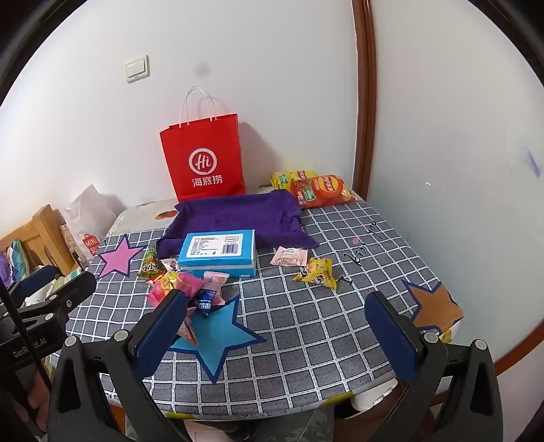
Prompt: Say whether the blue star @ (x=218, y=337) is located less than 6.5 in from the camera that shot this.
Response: No.

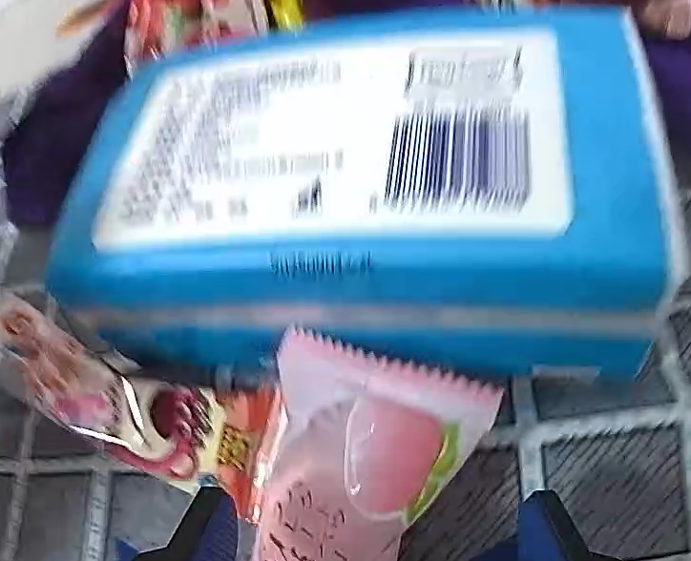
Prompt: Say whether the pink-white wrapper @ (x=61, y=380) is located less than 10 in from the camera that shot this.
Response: Yes.

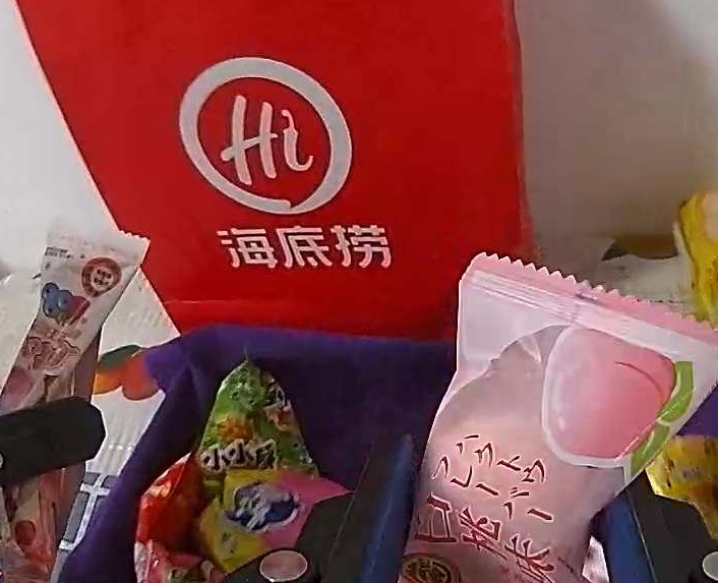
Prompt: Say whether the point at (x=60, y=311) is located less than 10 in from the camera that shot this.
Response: Yes.

